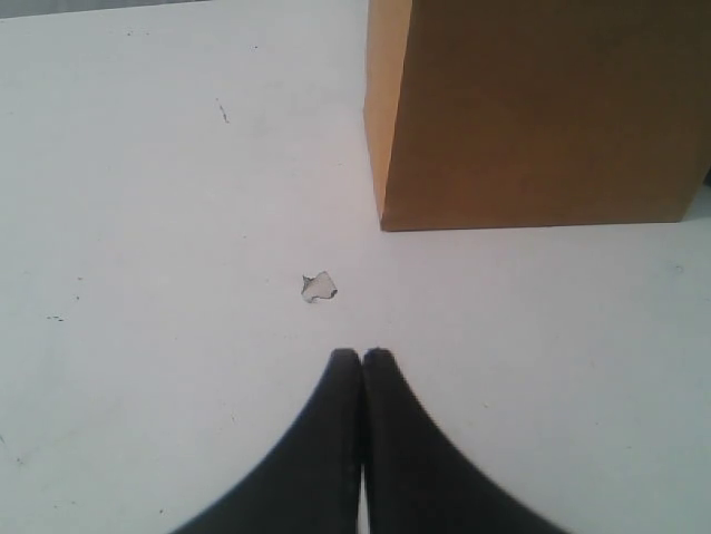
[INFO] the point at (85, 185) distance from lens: 41 centimetres.
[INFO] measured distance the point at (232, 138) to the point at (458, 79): 25 centimetres.
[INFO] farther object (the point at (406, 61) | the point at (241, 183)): The point at (241, 183).
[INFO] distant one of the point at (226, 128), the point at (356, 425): The point at (226, 128).
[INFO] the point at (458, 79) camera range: 28 centimetres.
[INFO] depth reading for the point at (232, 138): 47 centimetres.
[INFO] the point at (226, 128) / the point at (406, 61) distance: 25 centimetres.
